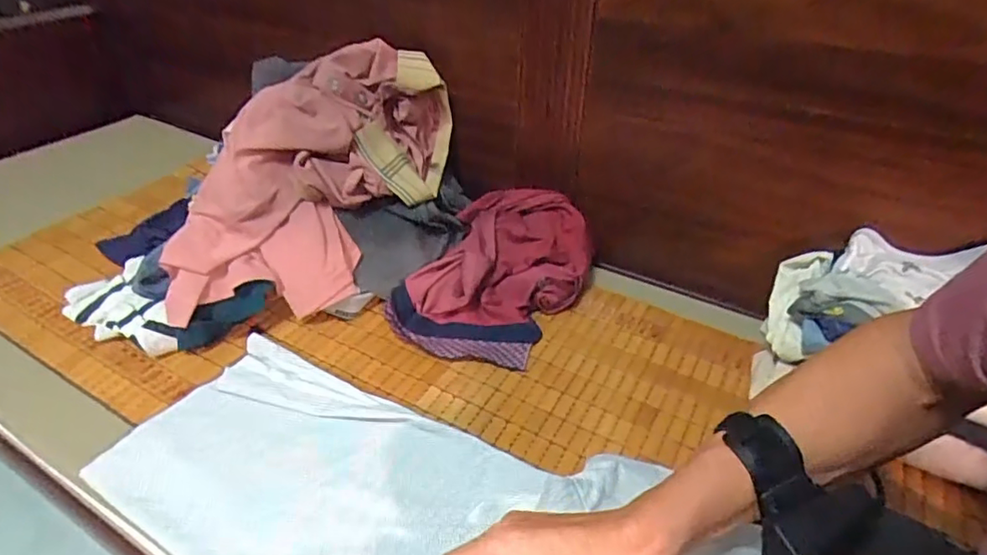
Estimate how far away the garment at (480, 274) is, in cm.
76.3
